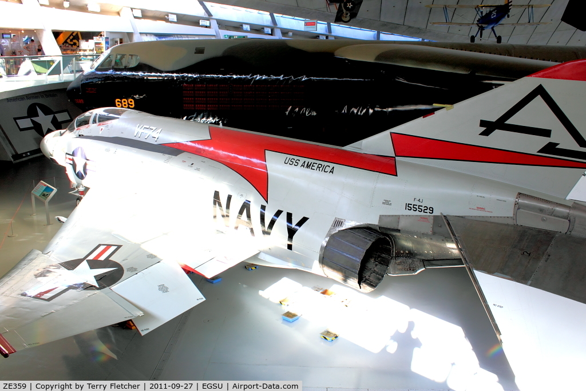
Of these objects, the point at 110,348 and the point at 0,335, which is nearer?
the point at 0,335

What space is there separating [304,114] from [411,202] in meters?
3.52

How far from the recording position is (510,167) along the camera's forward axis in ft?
11.6

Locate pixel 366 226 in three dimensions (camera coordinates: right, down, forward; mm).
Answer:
(786, 336, 4023)

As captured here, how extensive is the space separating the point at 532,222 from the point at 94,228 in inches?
200

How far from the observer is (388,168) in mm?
4094

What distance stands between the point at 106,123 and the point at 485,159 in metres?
5.77

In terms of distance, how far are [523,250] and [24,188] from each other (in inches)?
394

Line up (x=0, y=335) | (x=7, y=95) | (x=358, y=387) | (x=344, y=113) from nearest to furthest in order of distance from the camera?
(x=0, y=335)
(x=358, y=387)
(x=344, y=113)
(x=7, y=95)

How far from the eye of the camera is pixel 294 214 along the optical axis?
434cm

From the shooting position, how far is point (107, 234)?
16.3 ft

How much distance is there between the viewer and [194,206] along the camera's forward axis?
5.10 meters

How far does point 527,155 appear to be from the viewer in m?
3.44

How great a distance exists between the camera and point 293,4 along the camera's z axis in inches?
431

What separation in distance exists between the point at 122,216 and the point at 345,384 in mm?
3693

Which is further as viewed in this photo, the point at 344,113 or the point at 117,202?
the point at 344,113

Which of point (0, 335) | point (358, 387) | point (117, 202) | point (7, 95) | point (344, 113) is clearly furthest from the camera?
point (7, 95)

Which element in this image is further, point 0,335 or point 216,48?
point 216,48

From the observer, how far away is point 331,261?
3980 mm

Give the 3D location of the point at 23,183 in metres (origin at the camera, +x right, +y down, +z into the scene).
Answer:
(-6.54, -0.29, 9.13)

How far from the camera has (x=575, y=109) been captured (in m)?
3.20

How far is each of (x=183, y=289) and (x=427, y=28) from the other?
13.4 metres

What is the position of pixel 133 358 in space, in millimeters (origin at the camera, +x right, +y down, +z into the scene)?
(-1679, 1712, 3967)
